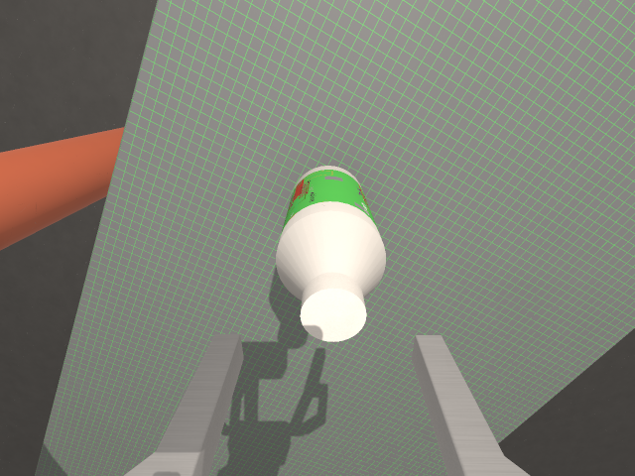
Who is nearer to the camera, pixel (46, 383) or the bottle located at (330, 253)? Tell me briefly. The bottle located at (330, 253), I think.
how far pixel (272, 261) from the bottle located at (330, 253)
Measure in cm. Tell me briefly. Somewhere around 16.8 cm.
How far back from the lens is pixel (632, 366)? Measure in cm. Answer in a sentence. I'd estimate 139.7 cm.
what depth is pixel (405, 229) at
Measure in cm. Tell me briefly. About 30.8 cm.
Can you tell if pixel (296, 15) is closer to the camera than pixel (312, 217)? Nope.
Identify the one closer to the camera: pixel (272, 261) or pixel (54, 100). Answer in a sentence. That would be pixel (272, 261).
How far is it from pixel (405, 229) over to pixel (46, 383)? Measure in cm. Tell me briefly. Estimated: 188.1 cm.
